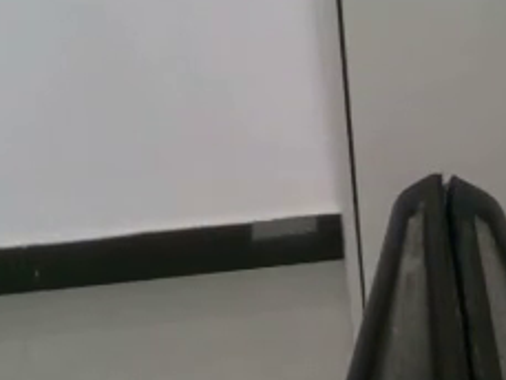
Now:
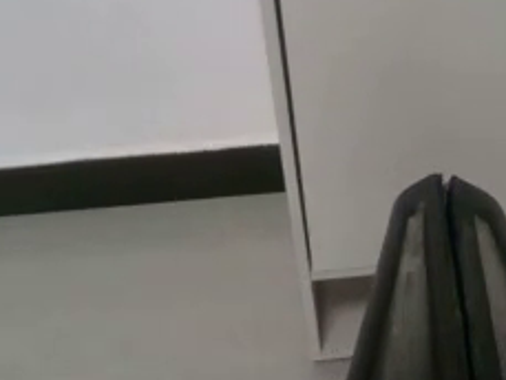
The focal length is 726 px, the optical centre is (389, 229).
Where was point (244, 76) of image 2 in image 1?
[297, 150]
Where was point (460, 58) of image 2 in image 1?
out of view
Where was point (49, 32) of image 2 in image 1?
[125, 114]
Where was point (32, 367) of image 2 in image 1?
out of view
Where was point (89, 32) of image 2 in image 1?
[160, 113]
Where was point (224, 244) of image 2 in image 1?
[277, 307]
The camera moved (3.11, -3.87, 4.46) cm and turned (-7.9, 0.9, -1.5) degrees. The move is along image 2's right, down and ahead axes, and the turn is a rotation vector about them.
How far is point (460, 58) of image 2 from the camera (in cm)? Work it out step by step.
In image 1: out of view, so can't triangulate
Depth ~ 40.1 cm
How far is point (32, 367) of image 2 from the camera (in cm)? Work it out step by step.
In image 1: out of view, so can't triangulate
Depth ~ 59.2 cm
